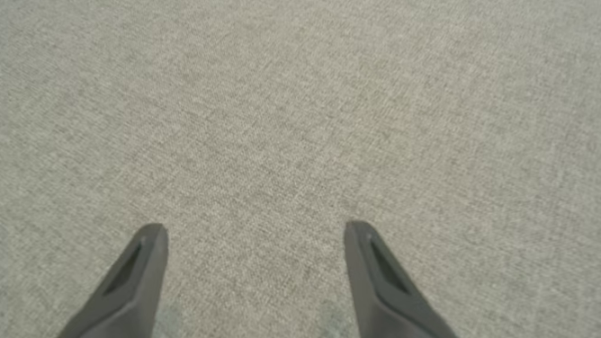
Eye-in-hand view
### what's the real distance the surface at (x=458, y=71) to the surface at (x=367, y=200)
Roughly is fine.
About 82 millimetres

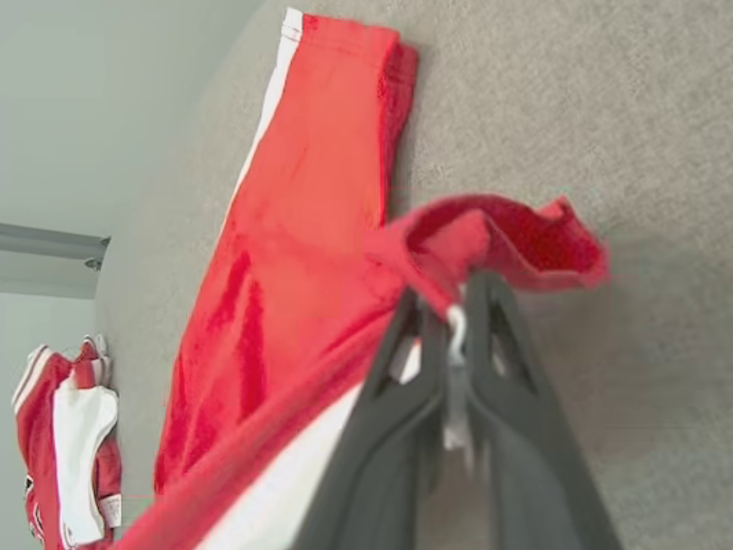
### what's the real distance the surface at (x=403, y=83) to the surface at (x=159, y=246)
Roughly is fine.
About 343 millimetres

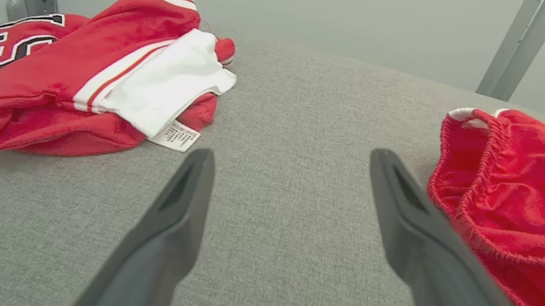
### what's the real distance the surface at (x=422, y=133) to the surface at (x=165, y=120)
Roughly is fine.
About 238 millimetres

